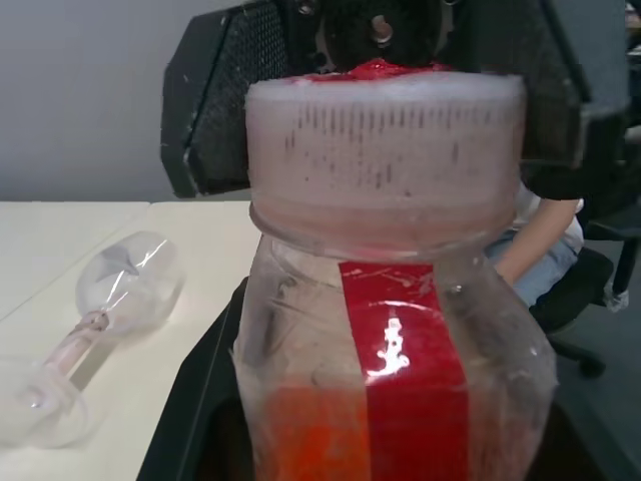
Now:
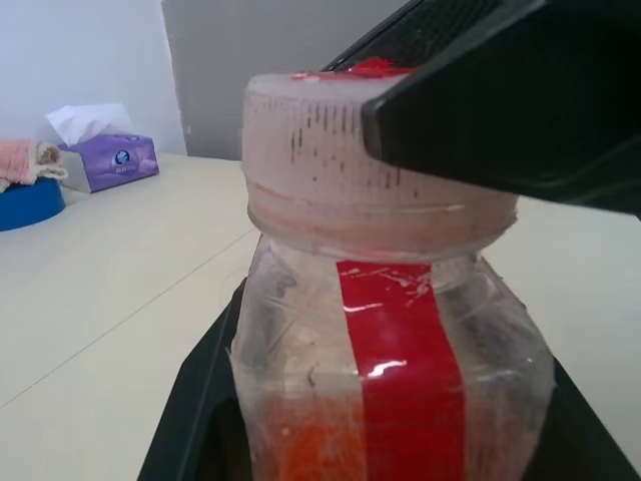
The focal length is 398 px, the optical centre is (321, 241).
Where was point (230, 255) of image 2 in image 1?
[29, 307]
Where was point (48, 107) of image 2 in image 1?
out of view
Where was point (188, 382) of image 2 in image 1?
on the gripper
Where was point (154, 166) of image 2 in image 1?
out of view
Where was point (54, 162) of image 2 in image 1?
out of view
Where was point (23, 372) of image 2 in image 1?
out of view
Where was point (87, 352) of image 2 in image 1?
out of view
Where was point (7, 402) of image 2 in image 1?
out of view
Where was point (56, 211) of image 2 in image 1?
out of view
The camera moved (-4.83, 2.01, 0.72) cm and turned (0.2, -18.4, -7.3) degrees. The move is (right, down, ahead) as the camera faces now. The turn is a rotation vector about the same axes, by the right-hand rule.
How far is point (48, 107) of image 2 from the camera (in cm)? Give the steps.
In image 1: out of view, so can't triangulate
Depth ≈ 60.4 cm
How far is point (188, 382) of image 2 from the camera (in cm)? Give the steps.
In image 1: it moves with the camera, so can't triangulate
Depth ≈ 6.4 cm
